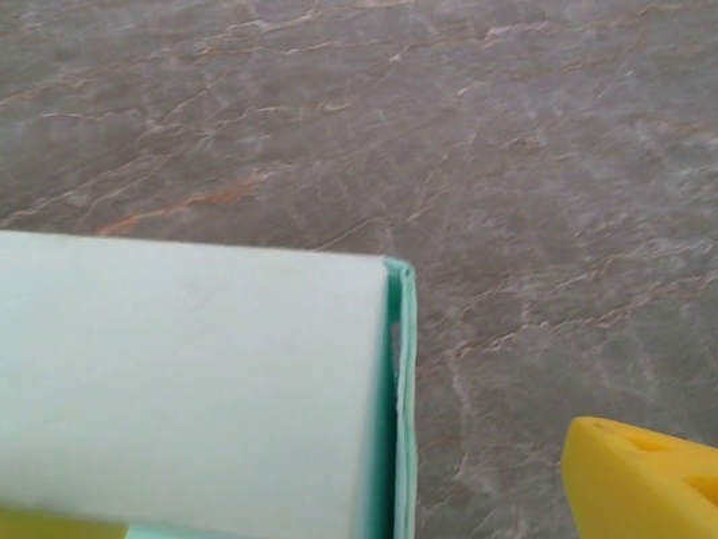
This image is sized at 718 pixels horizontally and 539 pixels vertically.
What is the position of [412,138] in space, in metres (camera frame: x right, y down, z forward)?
(0.025, -0.060, 0.240)

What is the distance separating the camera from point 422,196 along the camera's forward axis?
0.747 feet

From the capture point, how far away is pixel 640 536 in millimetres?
73

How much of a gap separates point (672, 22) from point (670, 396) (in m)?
0.193

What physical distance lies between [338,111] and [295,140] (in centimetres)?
2.6

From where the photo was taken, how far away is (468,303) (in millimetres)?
208

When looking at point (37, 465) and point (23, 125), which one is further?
point (23, 125)

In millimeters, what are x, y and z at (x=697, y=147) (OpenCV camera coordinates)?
(151, -55, 234)

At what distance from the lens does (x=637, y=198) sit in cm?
22.4

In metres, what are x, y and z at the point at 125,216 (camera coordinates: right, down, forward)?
(-0.102, -0.023, 0.228)

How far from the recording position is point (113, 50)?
267 millimetres

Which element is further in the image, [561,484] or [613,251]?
[613,251]

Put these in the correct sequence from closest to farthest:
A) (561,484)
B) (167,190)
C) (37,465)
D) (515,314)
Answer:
(37,465)
(561,484)
(515,314)
(167,190)

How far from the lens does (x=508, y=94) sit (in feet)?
0.814

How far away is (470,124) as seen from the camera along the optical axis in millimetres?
242

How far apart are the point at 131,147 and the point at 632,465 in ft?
0.778

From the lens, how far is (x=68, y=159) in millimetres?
240

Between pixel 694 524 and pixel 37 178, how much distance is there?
0.266m

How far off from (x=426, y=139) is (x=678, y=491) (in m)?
0.193

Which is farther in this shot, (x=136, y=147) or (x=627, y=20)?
(x=627, y=20)

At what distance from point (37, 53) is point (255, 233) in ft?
0.548

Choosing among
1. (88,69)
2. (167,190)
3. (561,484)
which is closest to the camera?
(561,484)

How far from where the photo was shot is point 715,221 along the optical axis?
0.720ft
